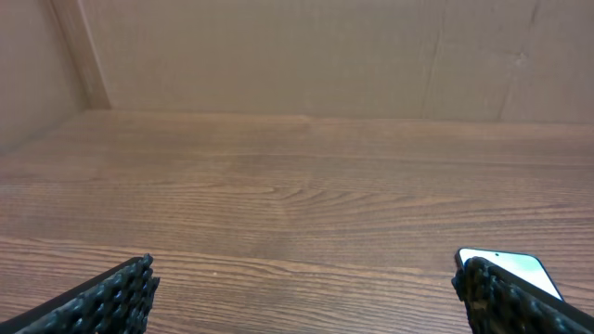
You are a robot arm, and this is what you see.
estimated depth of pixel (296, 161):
18.4 inches
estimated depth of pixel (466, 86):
22.0 inches
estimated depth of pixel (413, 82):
22.3 inches
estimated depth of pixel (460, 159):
18.3 inches
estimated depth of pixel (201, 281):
11.3 inches
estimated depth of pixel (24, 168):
18.3 inches
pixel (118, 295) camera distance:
3.0 inches
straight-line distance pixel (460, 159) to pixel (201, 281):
16.0 inches
